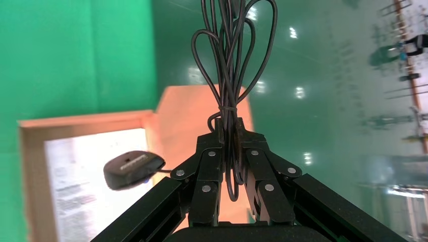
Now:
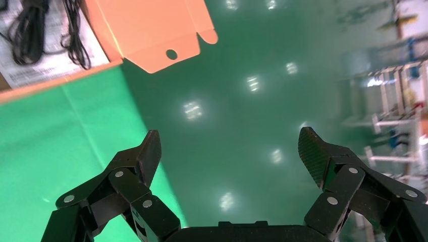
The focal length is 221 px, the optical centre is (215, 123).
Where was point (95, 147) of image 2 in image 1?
out of view
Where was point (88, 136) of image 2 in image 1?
out of view
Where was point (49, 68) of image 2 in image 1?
out of view
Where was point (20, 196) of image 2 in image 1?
out of view
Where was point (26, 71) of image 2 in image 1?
out of view
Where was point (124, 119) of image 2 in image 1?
out of view
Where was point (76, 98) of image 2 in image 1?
out of view
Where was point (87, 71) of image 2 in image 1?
out of view
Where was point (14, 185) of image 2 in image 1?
out of view
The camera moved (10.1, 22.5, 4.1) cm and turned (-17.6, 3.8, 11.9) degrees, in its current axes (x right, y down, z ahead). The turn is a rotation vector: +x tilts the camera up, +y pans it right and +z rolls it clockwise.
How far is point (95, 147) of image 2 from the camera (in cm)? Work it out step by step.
In image 1: out of view, so can't triangulate
Depth ≈ 40.6 cm
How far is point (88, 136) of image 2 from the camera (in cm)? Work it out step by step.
In image 1: out of view, so can't triangulate
Depth ≈ 39.8 cm
